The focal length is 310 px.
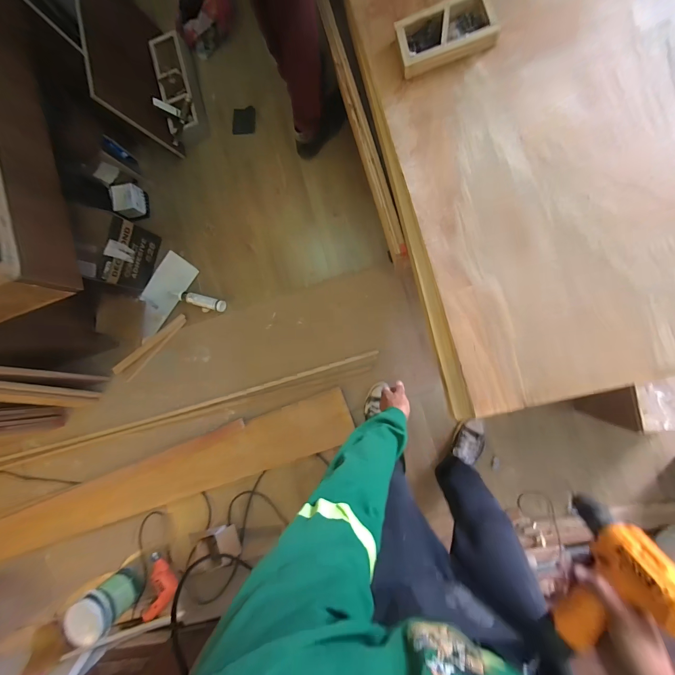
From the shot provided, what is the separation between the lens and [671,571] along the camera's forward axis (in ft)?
1.25

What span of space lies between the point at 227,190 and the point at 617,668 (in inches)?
64.43

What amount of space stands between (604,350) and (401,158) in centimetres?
62.5

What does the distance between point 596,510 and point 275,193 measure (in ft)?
4.52

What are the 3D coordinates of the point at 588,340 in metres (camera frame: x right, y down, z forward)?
(0.538, 0.006, 0.665)

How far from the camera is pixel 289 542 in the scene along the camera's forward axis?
0.983 feet

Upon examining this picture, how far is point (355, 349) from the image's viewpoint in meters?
1.30

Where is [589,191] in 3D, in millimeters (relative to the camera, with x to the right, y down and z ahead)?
(543, -314, 666)

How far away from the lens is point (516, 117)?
0.70 metres

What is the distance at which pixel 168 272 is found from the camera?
1.37 meters

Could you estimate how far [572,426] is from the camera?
1128mm

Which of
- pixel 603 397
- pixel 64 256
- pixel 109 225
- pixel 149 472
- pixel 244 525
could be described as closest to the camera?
pixel 64 256

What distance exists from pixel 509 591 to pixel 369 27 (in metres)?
1.27

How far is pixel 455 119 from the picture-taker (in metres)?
0.73

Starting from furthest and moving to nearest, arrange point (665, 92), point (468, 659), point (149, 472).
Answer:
point (149, 472) → point (665, 92) → point (468, 659)

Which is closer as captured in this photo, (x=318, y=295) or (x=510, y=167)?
(x=510, y=167)

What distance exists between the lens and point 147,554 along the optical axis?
138.8cm

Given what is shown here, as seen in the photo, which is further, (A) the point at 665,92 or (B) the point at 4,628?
(B) the point at 4,628

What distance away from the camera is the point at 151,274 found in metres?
1.41

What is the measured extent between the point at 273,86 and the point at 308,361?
1149mm

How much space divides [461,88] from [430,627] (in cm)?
97.4

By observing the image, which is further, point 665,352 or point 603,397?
point 603,397

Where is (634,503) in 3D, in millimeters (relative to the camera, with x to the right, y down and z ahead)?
(997, 557, 1038)
